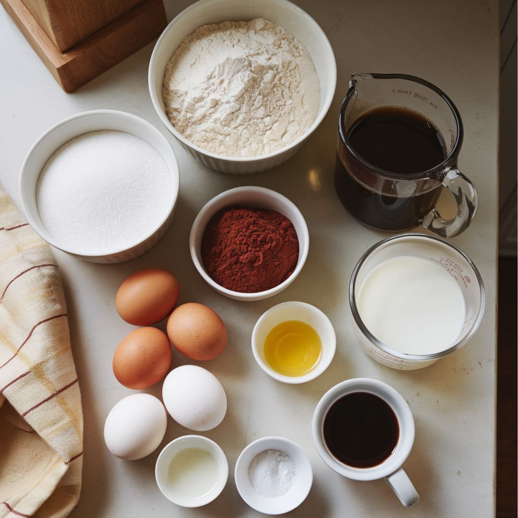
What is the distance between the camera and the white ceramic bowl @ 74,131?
72.2 centimetres

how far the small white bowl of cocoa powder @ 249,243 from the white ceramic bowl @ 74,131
17.1 centimetres

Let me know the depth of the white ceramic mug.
68.3 centimetres

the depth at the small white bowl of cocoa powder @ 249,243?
70.4 centimetres

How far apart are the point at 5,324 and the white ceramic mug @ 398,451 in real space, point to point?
32.7 centimetres

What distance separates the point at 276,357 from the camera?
72.7 centimetres

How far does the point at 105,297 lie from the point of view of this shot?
73.6 centimetres

